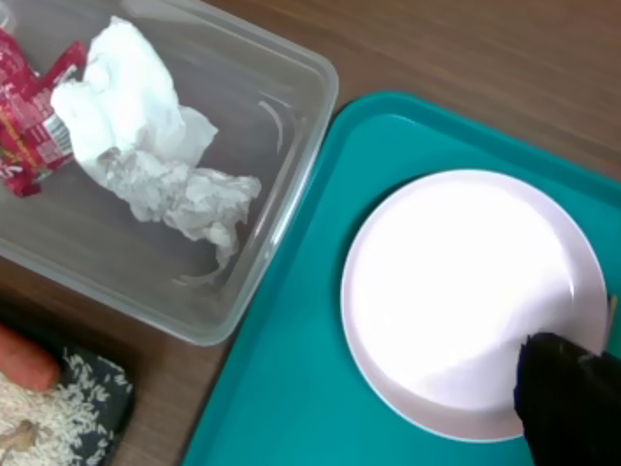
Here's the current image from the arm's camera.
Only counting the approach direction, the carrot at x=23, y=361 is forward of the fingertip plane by 22.1 cm.
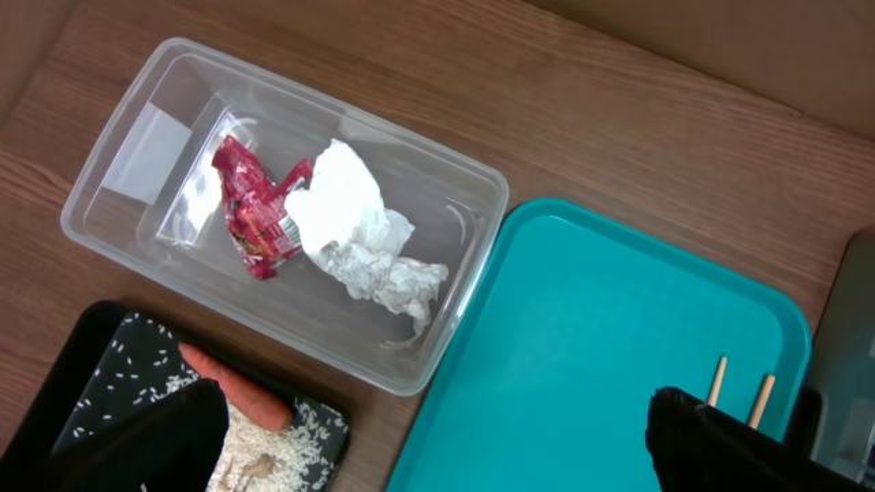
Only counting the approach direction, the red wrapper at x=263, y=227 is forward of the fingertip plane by 30.4 cm.
